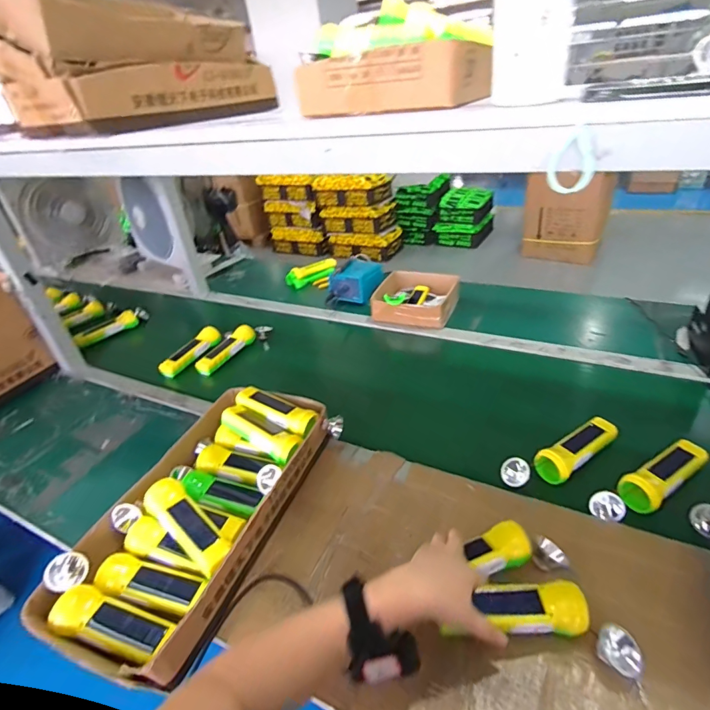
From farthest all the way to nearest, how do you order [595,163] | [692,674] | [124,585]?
[124,585], [692,674], [595,163]

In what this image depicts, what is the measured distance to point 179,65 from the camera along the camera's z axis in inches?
26.21

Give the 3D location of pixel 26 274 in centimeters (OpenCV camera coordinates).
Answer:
(-71.7, -18.1, 95.5)

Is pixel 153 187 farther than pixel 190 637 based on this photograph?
Yes

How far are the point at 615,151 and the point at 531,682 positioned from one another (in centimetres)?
54.9

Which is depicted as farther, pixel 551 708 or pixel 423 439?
pixel 423 439

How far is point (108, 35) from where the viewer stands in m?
0.60

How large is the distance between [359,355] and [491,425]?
0.43 meters

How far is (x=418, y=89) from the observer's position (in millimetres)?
451

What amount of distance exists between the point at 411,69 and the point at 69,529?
868 mm

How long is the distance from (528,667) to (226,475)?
489 millimetres

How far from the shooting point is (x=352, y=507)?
2.206 feet

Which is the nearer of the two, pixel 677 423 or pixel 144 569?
pixel 144 569

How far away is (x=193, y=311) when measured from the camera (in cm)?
136.4

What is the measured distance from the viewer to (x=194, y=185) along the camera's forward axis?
176.0 cm

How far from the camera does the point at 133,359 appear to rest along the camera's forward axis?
128.2cm

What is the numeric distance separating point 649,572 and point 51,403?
1158mm

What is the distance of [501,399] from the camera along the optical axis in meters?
0.98

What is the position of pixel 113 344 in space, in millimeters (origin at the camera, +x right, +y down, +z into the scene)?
(-695, -36, 1256)

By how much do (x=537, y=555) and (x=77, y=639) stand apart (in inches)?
21.94

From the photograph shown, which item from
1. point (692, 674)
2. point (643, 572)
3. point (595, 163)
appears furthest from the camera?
point (643, 572)

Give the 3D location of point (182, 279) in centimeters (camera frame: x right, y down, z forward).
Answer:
(-58.9, -26.8, 146.4)

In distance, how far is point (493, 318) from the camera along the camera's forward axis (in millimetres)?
1080
